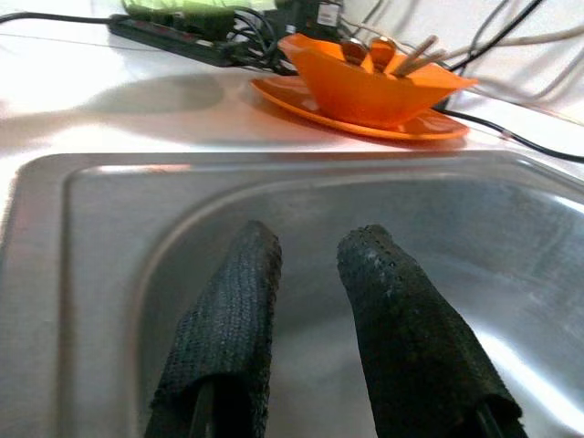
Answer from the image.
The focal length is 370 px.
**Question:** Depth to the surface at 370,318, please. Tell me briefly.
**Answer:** The surface at 370,318 sits 7.9 centimetres from the camera.

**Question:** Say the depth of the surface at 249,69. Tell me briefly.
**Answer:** The depth at the surface at 249,69 is 53.5 centimetres.

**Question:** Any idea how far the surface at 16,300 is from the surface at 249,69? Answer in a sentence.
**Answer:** The distance from the surface at 16,300 to the surface at 249,69 is 48.7 centimetres.

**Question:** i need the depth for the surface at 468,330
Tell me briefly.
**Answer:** The depth at the surface at 468,330 is 6.6 centimetres.

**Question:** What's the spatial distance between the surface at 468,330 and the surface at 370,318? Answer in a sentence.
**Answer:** Between the surface at 468,330 and the surface at 370,318, the distance is 2.0 centimetres.

